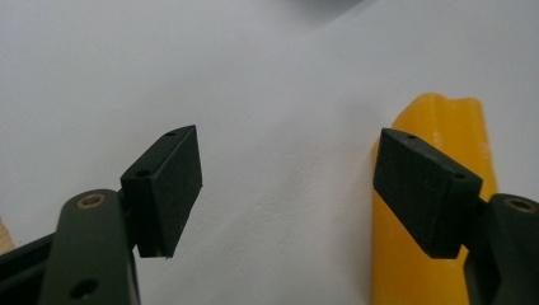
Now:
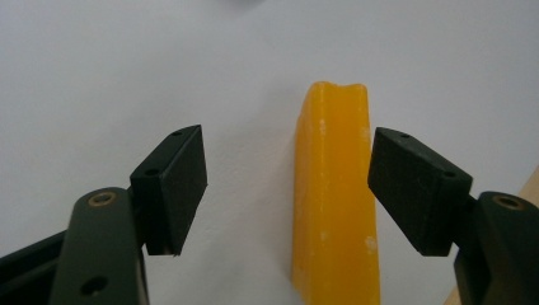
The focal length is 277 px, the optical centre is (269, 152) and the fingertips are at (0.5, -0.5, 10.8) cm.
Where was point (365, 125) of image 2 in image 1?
[483, 141]
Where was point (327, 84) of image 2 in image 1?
[436, 96]
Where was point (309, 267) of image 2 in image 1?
[427, 292]
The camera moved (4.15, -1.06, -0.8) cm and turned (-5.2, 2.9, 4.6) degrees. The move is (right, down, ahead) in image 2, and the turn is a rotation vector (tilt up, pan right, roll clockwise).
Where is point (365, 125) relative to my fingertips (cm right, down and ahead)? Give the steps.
In image 1: (483, 141)
Lens distortion: small
With the camera's turn undone = (483, 141) rotated by (5.2, -2.9, -4.6) degrees = (461, 100)
Parallax in x = 461 - 365 = 96 px
Pixels from centre = 461 - 269 = 192 px
Depth = (focal length × move right - pixels from centre × move ahead) / parallax = (277 × 4.15 - 192 × (-0.8)) / 96 = (1149.55 - (-153.6)) / 96 = 1303.15 / 96 = 13.6 cm
Right of the camera = (x - centre x) × depth / focal length = (365 - 269) × 13.6 / 277 = 4.7 cm
Down from the camera = (y - centre y) × depth / focal length = (125 - 152) × 13.6 / 277 = -1.3 cm
From the fingertips = (right, down, depth) - fingertips = (4.7, -1.3, 13.6) - (0.5, -0.5, 10.8) = (4.2, -0.8, 2.8) cm
Between the fingers? no
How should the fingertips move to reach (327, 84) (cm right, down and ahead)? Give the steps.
In image 1: (436, 96)
Lens distortion: small
With the camera's turn undone = (436, 96) rotated by (5.2, -2.9, -4.6) degrees = (415, 59)
Parallax in x = 415 - 327 = 88 px
Pixels from centre = 415 - 269 = 146 px
Depth = (focal length × move right - pixels from centre × move ahead) / parallax = (277 × 4.15 - 146 × (-0.8)) / 88 = (1149.55 - (-116.8)) / 88 = 1266.35 / 88 = 14.4 cm
Right of the camera = (x - centre x) × depth / focal length = (327 - 269) × 14.4 / 277 = 3.0 cm
Down from the camera = (y - centre y) × depth / focal length = (84 - 152) × 14.4 / 277 = -3.5 cm
From the fingertips = (right, down, depth) - fingertips = (3.0, -3.5, 14.4) - (0.5, -0.5, 10.8) = (2.5, -3.0, 3.6) cm
Between the fingers? no
